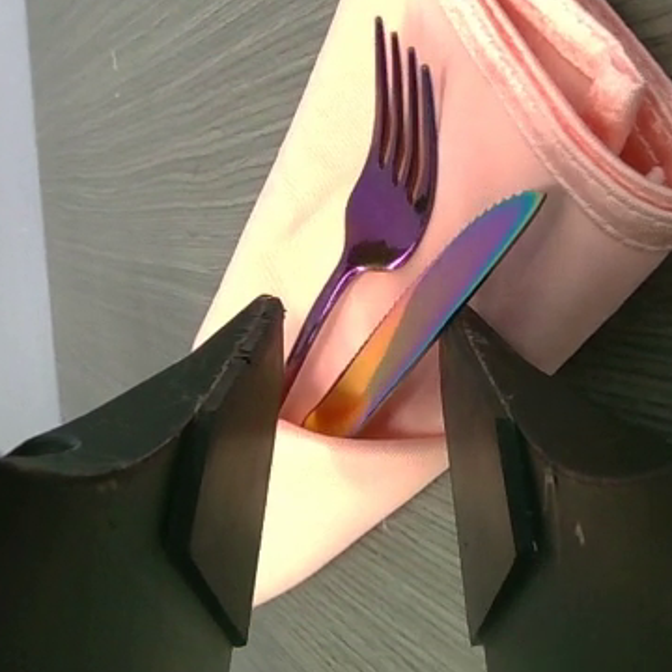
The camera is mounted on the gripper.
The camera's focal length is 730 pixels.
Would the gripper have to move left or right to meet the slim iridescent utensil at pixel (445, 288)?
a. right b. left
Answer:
a.
